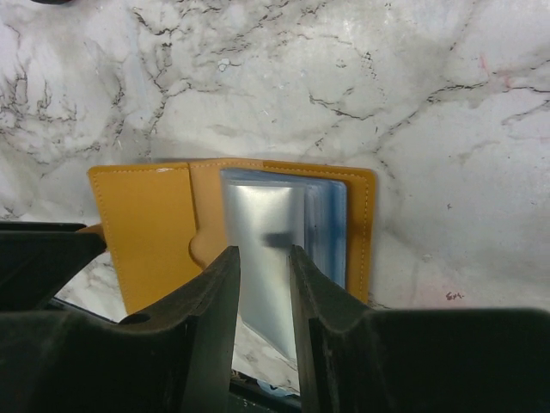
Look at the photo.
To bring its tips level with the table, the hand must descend 3.8 cm.
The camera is 14.9 cm above the table.
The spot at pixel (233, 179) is 2.1 cm above the table.
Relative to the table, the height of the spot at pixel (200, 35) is 0.0 cm.
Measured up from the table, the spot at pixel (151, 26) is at 0.0 cm.
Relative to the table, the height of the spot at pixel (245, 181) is 2.2 cm.
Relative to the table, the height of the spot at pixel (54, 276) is 6.5 cm.
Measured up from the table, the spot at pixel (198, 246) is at 1.8 cm.
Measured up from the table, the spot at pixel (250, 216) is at 2.5 cm.
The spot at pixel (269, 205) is 2.5 cm above the table.
